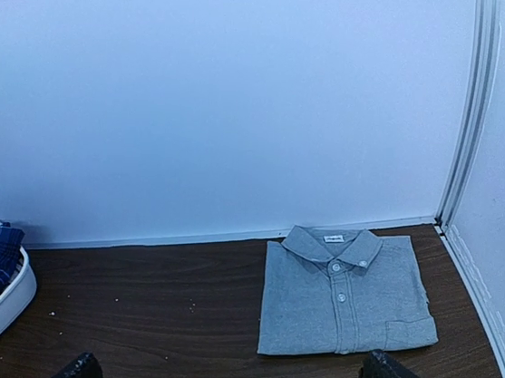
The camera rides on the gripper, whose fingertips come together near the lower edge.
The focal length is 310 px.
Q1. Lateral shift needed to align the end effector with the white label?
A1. Right by 17.0 cm

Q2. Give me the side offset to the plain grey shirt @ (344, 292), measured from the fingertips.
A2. Right by 16.7 cm

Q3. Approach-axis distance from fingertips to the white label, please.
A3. Approximately 37.4 cm

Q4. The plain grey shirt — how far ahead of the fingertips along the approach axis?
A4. Approximately 26.8 cm

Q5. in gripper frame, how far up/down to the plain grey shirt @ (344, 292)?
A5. Down by 18.5 cm

